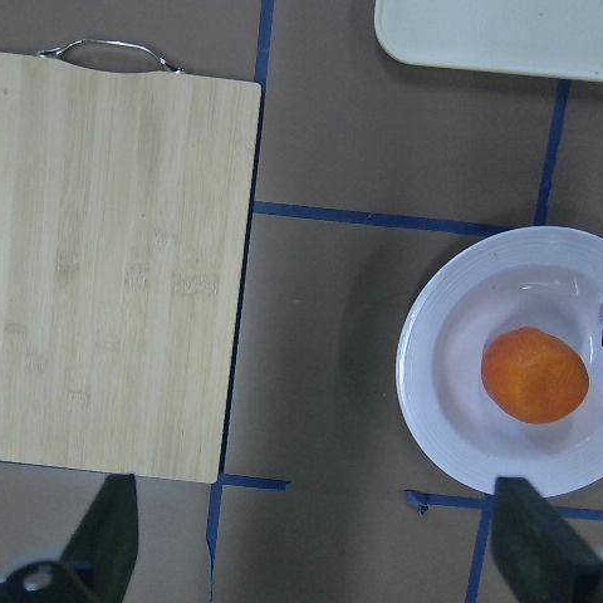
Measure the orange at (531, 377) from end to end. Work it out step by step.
True span ≈ 6.6 cm
Endpoints: (501, 408), (565, 344)
Span in pixels = √((565 - 501)² + (408 - 344)²) = 91 px
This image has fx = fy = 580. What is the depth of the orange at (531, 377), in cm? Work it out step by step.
Distance from the camera = focal length × true span / span in pixels = 580 × 6.6 / 91 = 42.1 cm
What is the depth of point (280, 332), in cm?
49.3
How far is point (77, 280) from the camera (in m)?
0.481
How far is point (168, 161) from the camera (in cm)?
46.7
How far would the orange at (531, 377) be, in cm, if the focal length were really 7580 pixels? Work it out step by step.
Distance from the camera = focal length × true span / span in pixels = 7580 × 6.6 / 91 = 549.8 cm
